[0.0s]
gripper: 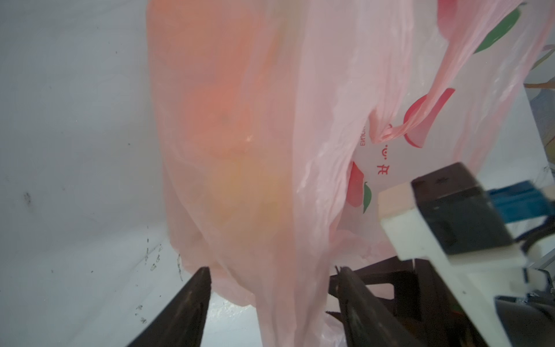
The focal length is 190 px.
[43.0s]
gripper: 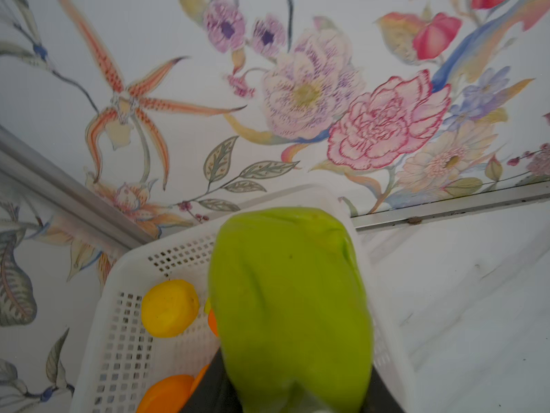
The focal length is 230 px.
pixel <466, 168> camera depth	35.1 cm
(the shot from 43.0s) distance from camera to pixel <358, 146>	31.5 cm
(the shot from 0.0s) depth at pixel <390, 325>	6.1 cm
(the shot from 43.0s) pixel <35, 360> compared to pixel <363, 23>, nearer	Pixel <363, 23>
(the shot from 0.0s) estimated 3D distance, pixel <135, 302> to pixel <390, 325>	20.9 cm
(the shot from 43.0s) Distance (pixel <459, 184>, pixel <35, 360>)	64.4 cm
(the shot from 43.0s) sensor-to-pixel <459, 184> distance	37.6 cm
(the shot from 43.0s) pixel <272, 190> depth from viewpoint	37.6 cm
